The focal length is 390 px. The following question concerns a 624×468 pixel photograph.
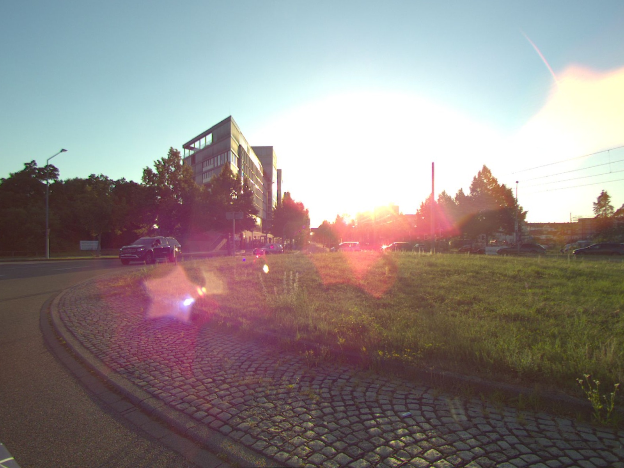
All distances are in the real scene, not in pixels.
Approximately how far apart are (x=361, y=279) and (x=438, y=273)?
287cm

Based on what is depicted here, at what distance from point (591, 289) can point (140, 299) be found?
9897 millimetres

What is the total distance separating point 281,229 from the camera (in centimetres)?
7848

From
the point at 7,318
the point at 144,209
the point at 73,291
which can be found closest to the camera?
the point at 7,318

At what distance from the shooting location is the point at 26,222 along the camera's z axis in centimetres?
5021

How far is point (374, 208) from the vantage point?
57.9 metres

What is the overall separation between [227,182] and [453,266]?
4124cm

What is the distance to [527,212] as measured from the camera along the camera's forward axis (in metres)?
69.9

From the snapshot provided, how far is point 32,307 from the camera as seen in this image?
326 inches

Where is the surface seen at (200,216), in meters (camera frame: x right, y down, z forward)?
(-13.58, -2.07, 46.50)

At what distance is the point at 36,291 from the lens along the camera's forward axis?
11.1 m

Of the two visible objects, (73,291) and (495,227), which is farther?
(495,227)

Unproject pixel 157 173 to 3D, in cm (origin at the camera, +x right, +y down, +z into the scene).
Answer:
(-2036, -778, 4987)

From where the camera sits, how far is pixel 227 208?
52175mm

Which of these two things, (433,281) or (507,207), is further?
(507,207)

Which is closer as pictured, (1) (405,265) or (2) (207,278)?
(2) (207,278)

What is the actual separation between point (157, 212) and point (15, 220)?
19.4 metres

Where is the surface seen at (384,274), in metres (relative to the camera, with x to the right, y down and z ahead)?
(2.26, 1.23, 12.47)

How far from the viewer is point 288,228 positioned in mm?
71293

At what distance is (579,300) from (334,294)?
4570 mm

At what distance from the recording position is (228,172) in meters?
54.7

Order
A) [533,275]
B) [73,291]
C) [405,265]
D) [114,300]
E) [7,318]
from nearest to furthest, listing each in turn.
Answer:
1. [7,318]
2. [114,300]
3. [73,291]
4. [533,275]
5. [405,265]

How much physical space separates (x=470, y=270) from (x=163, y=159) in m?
45.5
